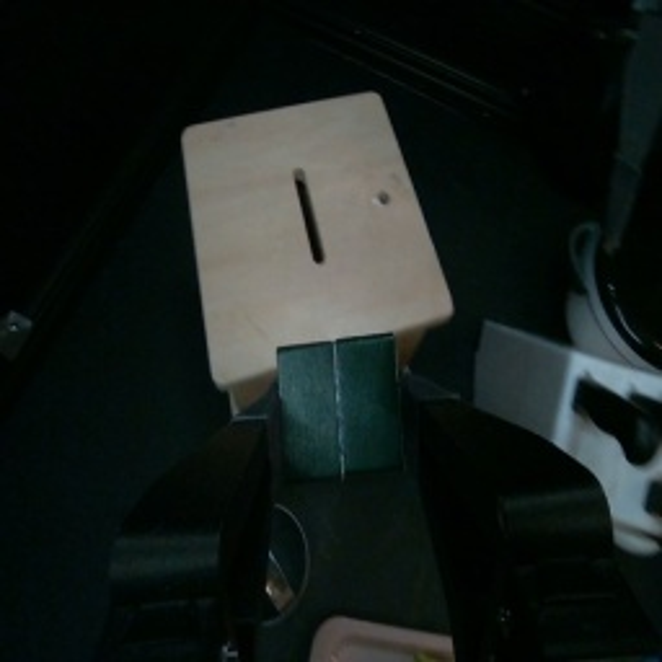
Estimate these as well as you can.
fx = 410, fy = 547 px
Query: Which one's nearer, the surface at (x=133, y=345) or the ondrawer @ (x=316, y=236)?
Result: The ondrawer @ (x=316, y=236)
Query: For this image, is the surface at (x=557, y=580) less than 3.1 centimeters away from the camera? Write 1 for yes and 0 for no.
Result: 0
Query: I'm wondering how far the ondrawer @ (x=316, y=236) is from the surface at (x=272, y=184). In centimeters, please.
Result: 3.7 centimeters
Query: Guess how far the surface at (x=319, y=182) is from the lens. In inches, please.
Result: 9.9 inches
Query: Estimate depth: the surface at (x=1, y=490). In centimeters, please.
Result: 29.9 centimeters
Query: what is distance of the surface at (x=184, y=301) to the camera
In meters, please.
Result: 0.357 meters
